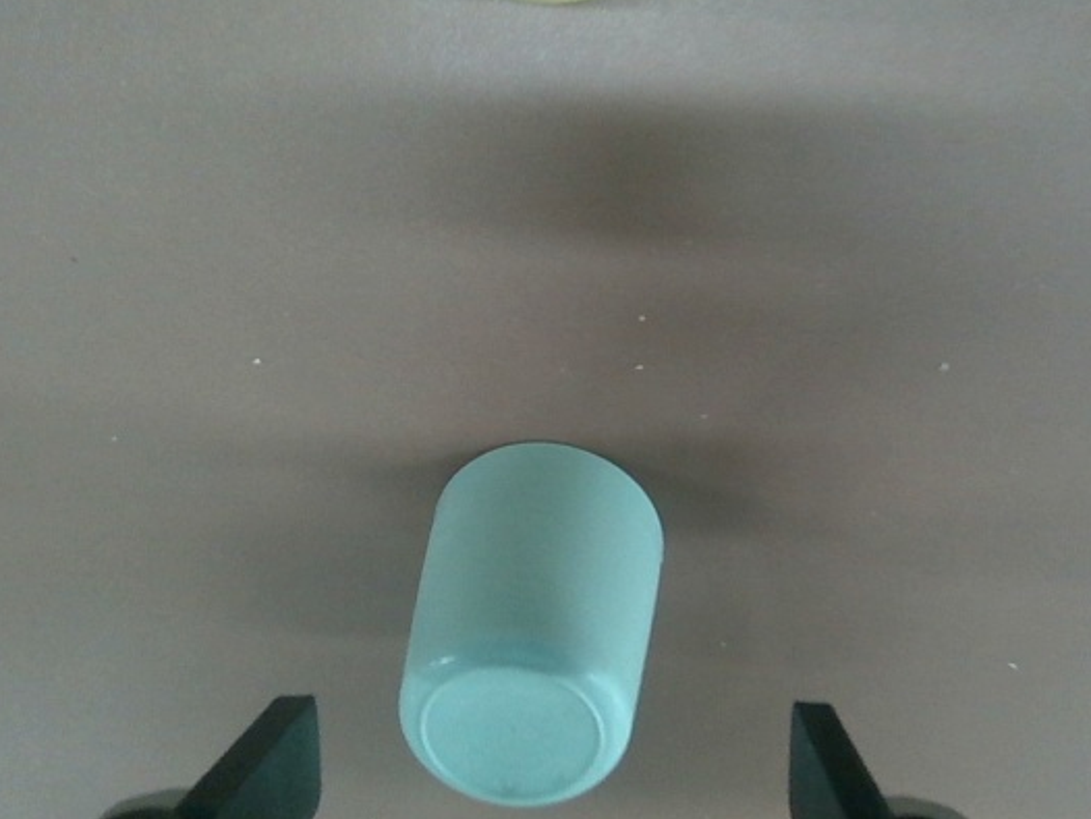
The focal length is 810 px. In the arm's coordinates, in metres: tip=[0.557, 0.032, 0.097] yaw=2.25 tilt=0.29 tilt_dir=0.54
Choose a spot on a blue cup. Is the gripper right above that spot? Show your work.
Blue cup: pixel (548, 540)
Where the gripper would land: (570, 649)
Error right in the picture ≈ -0.009 m
Error up in the picture ≈ 0.008 m
Picture right, in the arm's axes = (cos(yaw), sin(yaw)) = (cos(2.25), sin(2.25)) = (-0.628, 0.778)
Picture up, in the arm's axes = (-sin(yaw), cos(yaw)) = (-0.778, -0.628)
Move = error right × picture right + error up × picture up = -0.009 × (-0.628, 0.778) + 0.008 × (-0.778, -0.628) = (-0.001, -0.012) m
Target = tip + move = (0.557, 0.032) + (-0.001, -0.012) = (0.556, 0.020) m
Length of the move = √((-0.001)² + (-0.012)²) = 0.012 m
Lined up (within 0.02 m)? 0.012 < 0.02, so yes
